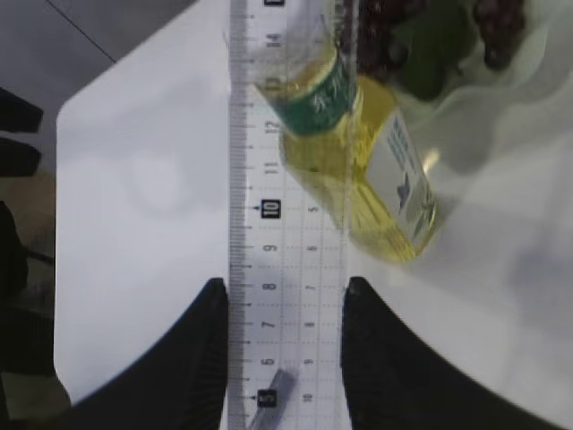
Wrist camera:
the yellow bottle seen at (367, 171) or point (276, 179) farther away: yellow bottle seen at (367, 171)
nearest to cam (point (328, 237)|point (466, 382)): point (466, 382)
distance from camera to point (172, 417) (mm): 62
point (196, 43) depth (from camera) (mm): 594
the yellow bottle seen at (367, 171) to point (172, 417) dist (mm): 181
